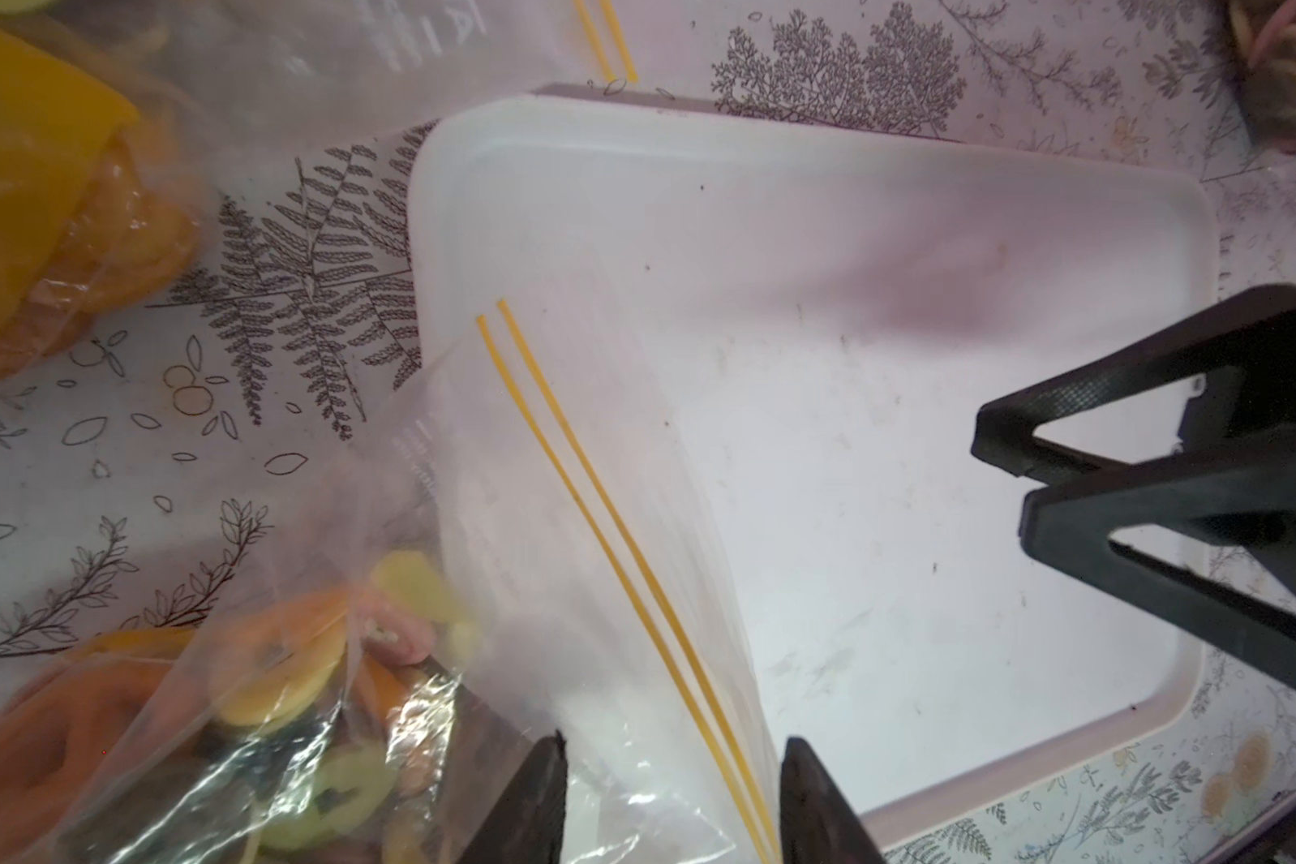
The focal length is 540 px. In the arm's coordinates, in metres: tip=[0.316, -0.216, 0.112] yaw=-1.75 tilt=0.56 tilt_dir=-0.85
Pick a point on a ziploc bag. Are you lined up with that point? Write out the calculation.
Ziploc bag: pixel (239, 814)
Spot straight below the gripper: (575, 596)
Offset right in the picture ≈ -0.080 m
Offset up in the picture ≈ -0.023 m
Picture right, in the arm's axes = (cos(yaw), sin(yaw)) = (cos(-1.75), sin(-1.75)) = (-0.178, -0.984)
Picture up, in the arm's axes = (-sin(yaw), cos(yaw)) = (0.984, -0.178)
Move = offset right × picture right + offset up × picture up = -0.080 × (-0.178, -0.984) + (-0.023) × (0.984, -0.178) = (-0.008, 0.083) m
New position = tip + move = (0.316, -0.216) + (-0.008, 0.083) = (0.308, -0.133) m
Distance to move = √((-0.008)² + 0.083²) = 0.083 m
Lined up (within 0.02 m)? 0.083 ≥ 0.02, so no
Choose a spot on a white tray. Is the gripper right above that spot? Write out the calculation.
White tray: pixel (856, 283)
Spot straight below the gripper: (575, 596)
Offset right in the picture ≈ 0.112 m
Offset up in the picture ≈ 0.106 m
Picture right, in the arm's axes = (cos(yaw), sin(yaw)) = (cos(-1.75), sin(-1.75)) = (-0.178, -0.984)
Picture up, in the arm's axes = (-sin(yaw), cos(yaw)) = (0.984, -0.178)
Move = offset right × picture right + offset up × picture up = 0.112 × (-0.178, -0.984) + 0.106 × (0.984, -0.178) = (0.084, -0.129) m
New position = tip + move = (0.316, -0.216) + (0.084, -0.129) = (0.400, -0.345) m
Distance to move = √(0.084² + (-0.129)²) = 0.154 m
Lined up (within 0.02 m)? 0.154 ≥ 0.02, so no
